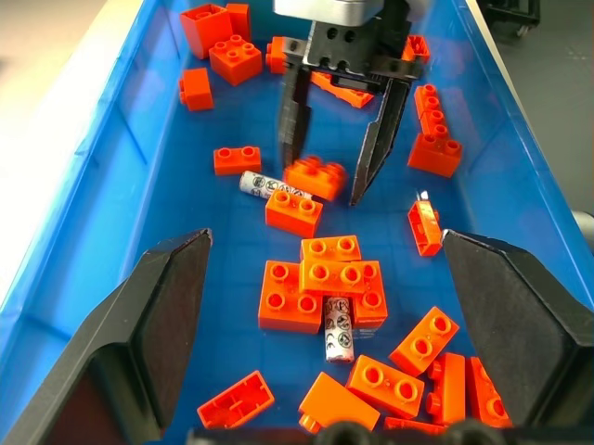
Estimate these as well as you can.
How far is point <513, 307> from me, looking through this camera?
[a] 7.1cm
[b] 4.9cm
a
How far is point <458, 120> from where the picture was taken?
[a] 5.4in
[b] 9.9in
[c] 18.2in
b
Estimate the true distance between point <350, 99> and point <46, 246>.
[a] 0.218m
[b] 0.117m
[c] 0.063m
a
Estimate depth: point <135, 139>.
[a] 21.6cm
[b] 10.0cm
a
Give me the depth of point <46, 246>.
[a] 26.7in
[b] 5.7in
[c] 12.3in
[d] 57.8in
b
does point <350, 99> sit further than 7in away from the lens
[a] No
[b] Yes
b
